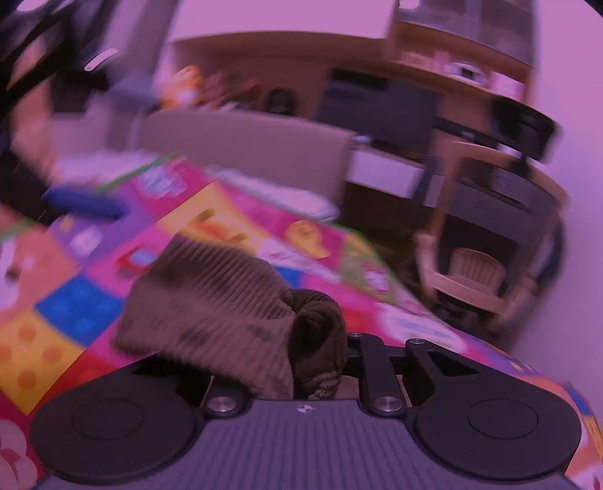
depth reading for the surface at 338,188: 127.2 centimeters
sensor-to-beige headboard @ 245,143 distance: 133.6 centimeters
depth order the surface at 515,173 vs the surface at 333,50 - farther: the surface at 333,50
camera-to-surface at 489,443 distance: 3.8 centimeters
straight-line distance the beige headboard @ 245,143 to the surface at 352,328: 124.5 centimeters
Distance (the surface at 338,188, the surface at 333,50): 91.8 centimeters
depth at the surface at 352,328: 35.1 centimeters
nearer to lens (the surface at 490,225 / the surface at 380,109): the surface at 490,225
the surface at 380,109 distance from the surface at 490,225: 103.0 centimeters
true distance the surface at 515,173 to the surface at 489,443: 91.7 centimeters
